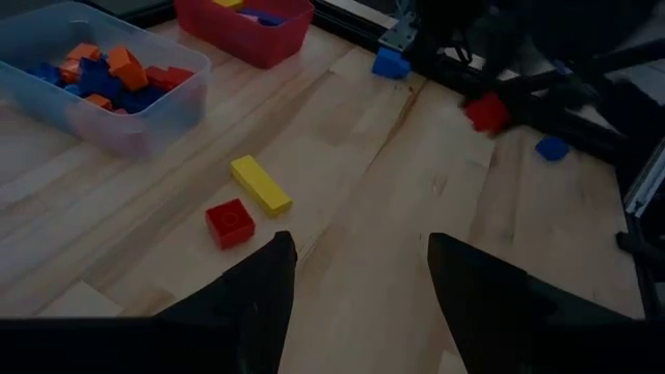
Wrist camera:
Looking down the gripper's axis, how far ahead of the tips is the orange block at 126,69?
262 millimeters
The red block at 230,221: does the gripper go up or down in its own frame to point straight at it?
down
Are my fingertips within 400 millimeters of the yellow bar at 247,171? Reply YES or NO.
YES
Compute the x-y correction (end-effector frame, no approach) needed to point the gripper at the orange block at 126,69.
223 millimeters left / 55 millimeters up
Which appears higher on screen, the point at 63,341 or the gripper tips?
the gripper tips
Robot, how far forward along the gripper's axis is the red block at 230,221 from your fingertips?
169 millimeters
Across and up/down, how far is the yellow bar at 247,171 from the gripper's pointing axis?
99 millimeters left / 43 millimeters down
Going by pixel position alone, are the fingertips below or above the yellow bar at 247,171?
below
